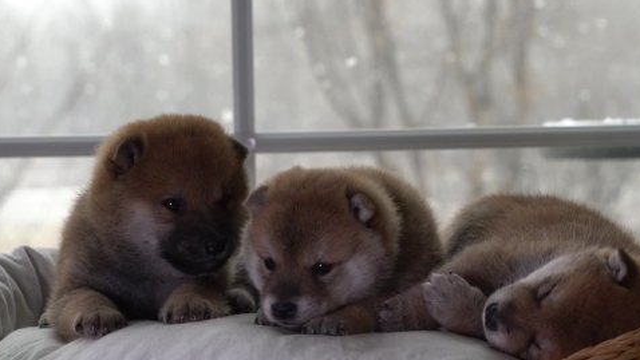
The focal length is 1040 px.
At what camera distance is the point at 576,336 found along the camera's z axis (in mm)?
2247

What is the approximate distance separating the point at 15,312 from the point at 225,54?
1.85 metres

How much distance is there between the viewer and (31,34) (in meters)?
4.71

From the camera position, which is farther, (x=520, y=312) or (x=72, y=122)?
(x=72, y=122)

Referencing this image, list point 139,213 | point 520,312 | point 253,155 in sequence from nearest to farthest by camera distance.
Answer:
point 520,312 → point 139,213 → point 253,155

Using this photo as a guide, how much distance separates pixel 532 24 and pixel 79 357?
304cm

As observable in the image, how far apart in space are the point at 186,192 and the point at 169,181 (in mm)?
56

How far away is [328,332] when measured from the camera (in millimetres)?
2474

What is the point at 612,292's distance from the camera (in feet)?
7.61

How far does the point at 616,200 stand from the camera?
472 cm

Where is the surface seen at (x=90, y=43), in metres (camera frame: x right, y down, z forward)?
(-1.05, -0.62, 4.74)

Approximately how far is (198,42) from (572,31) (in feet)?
5.54

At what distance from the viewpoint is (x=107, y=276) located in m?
2.94

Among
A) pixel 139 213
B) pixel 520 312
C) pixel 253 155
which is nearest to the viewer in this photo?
pixel 520 312

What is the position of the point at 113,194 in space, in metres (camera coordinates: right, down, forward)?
(-0.58, 0.04, 2.89)

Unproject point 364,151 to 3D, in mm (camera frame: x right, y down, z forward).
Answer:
(196, -123, 4554)

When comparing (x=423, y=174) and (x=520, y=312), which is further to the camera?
(x=423, y=174)

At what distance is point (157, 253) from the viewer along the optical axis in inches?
114

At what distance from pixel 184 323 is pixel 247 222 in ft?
1.34

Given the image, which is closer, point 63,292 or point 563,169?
point 63,292

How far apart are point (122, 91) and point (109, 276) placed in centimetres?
193

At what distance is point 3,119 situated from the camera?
4.67m

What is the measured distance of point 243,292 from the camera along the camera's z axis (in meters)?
3.01
